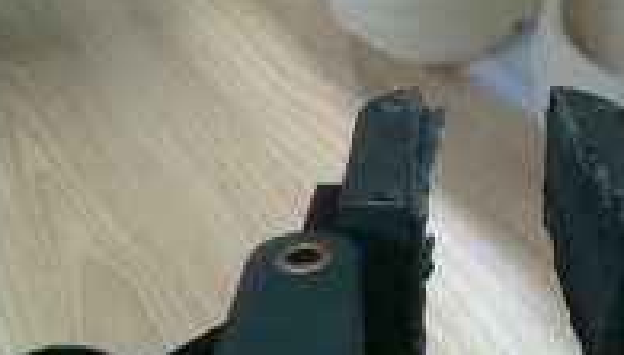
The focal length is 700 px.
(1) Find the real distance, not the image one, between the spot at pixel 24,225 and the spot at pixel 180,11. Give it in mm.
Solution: 126
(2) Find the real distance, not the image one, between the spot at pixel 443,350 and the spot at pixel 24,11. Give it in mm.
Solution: 309
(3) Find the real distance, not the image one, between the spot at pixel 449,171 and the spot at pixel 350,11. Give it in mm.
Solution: 71
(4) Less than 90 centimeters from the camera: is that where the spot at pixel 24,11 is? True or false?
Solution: true
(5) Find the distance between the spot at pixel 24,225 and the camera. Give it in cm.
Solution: 32
